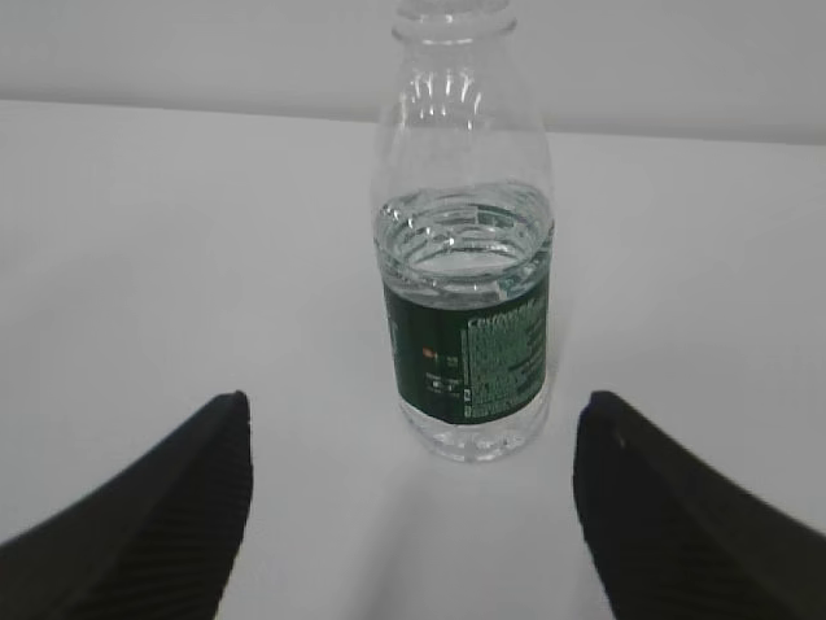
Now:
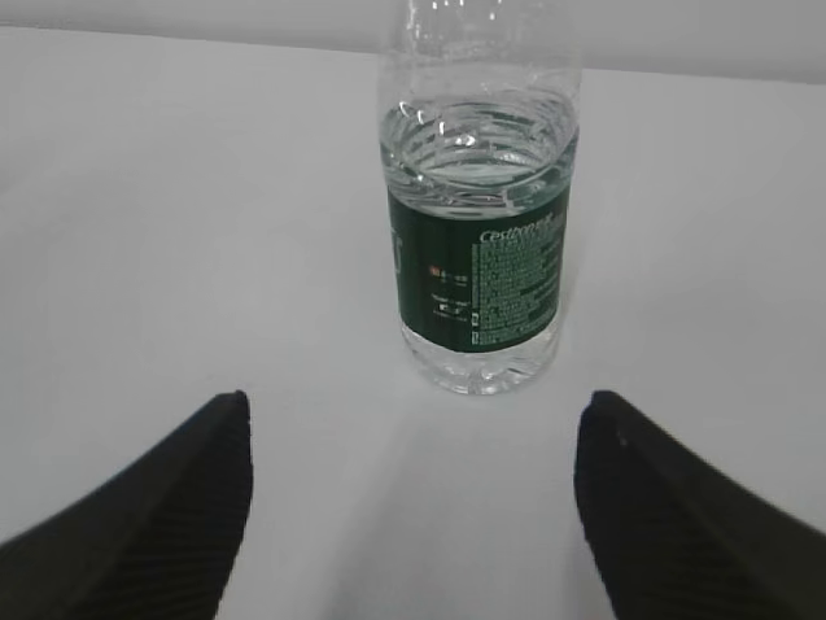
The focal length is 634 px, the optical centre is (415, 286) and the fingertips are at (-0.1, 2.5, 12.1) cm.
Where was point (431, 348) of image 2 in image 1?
[427, 420]
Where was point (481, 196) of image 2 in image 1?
[467, 286]
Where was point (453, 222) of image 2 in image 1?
[442, 311]
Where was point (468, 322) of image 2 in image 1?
[461, 397]
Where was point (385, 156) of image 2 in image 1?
[379, 249]
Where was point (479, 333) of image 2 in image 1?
[471, 407]
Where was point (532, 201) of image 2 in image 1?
[514, 289]
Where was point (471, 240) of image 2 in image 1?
[459, 326]
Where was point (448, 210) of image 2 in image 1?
[437, 301]
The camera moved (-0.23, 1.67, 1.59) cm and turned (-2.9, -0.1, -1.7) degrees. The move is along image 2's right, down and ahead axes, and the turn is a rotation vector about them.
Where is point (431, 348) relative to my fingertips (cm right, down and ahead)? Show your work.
Same point in image 1: (427, 420)
Lens distortion: small
Without the rotation = (427, 420) rotated by (2.9, 0.1, 1.7) degrees = (425, 387)
Parallax in y = 387 - 348 = 39 px
Pixels from centre = 387 - 286 = 101 px
Depth = (focal length * move down - pixels from centre * move ahead) / parallax = (634 * 1.67 - 101 * 1.59) / 39 = (1058.78 - 160.59) / 39 = 898.19 / 39 = 23.0 cm
Right of the camera = (x - centre x) * depth / focal length = (431 - 415) * 23.0 / 634 = 0.6 cm
Down from the camera = (y - centre y) * depth / focal length = (348 - 286) * 23.0 / 634 = 2.2 cm
Offset = (right, down, depth) - fingertips = (0.6, 2.2, 23.0) - (-0.1, 2.5, 12.1) = (0.7, -0.3, 10.9) cm
If I closed now, would that point be between the fingertips? no
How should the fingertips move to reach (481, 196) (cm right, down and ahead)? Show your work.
Same point in image 1: (467, 286)
Lens distortion: small
Without the rotation = (467, 286) rotated by (2.9, 0.1, 1.7) degrees = (469, 255)
Parallax in y = 255 - 196 = 59 px
Pixels from centre = 255 - 286 = -31 px
Depth = (focal length * move down - pixels from centre * move ahead) / parallax = (634 * 1.67 - (-31) * 1.59) / 59 = (1058.78 - (-49.29)) / 59 = 1108.07 / 59 = 18.8 cm
Right of the camera = (x - centre x) * depth / focal length = (481 - 415) * 18.8 / 634 = 2.0 cm
Down from the camera = (y - centre y) * depth / focal length = (196 - 286) * 18.8 / 634 = -2.7 cm
Offset = (right, down, depth) - fingertips = (2.0, -2.7, 18.8) - (-0.1, 2.5, 12.1) = (2.1, -5.2, 6.7) cm
If I closed now, would that point be between the fingertips? no
